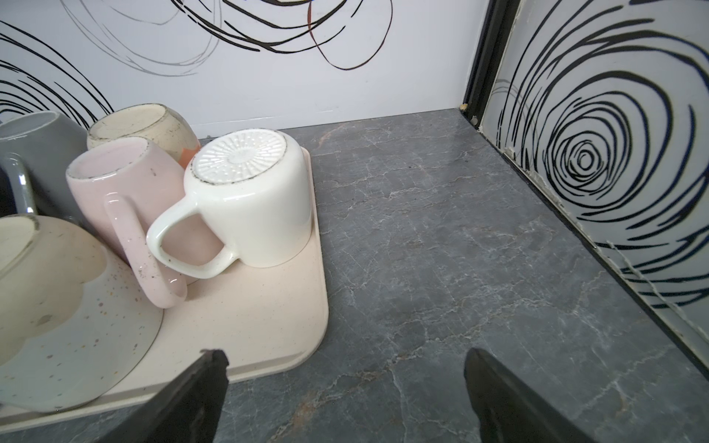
1. Looking at the image, how far left or right of the fingertips is the tray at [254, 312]?
A: right 0.073 m B: left 0.073 m
B: left 0.073 m
2. gripper to the mug at [247, 183]: go left or go right?
A: left B: right
A: left
3. Which vertical adjustment, up or down in the camera picture, aims the jaws straight at the mug at [247, 183]?
A: up B: down
A: up
4. What's the approach-axis offset to the mug at [247, 183] from the fingertips?
A: 0.361 m B: 0.197 m C: 0.108 m D: 0.059 m
C: 0.108 m
5. How far must you still advance to be level with the tray?
A: 0.088 m B: 0.183 m
A: 0.088 m
